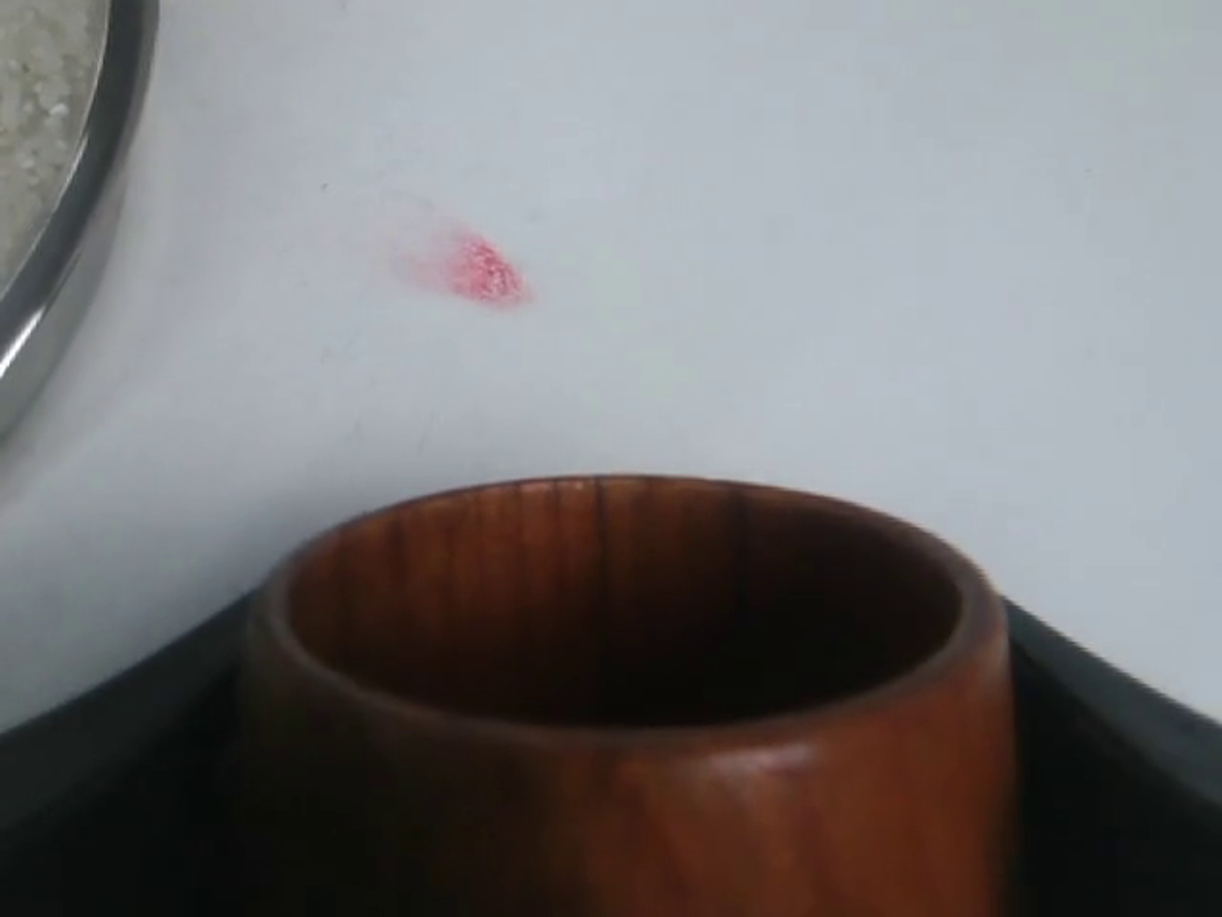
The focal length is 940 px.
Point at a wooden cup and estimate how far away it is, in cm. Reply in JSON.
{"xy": [631, 803], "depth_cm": 6.3}
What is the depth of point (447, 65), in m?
0.19
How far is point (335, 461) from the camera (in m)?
0.16
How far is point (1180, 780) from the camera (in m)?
0.07
